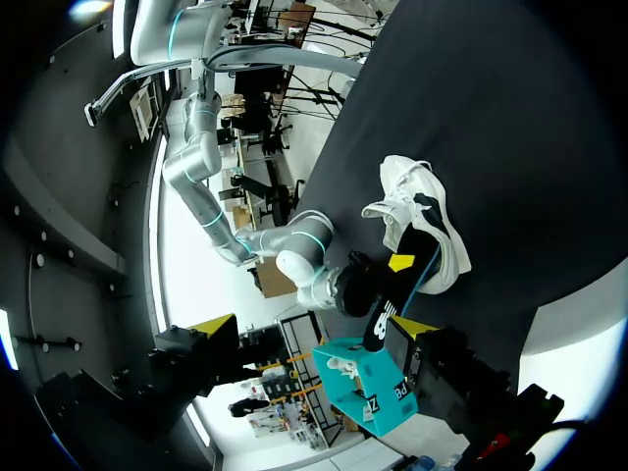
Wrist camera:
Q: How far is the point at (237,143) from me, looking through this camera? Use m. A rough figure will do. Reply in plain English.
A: Roughly 3.7 m.
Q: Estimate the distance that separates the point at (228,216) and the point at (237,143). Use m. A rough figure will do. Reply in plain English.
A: 1.5 m
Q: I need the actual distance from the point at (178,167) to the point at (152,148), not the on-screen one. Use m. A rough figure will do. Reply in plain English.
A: About 4.4 m, straight-line.
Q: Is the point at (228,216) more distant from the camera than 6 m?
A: No.
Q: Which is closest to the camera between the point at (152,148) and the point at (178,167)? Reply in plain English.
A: It looks like the point at (178,167) is nearer.
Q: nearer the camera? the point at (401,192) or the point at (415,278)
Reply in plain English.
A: Looks like the point at (415,278).
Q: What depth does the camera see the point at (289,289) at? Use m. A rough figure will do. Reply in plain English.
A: The point at (289,289) sits about 2.6 m away.
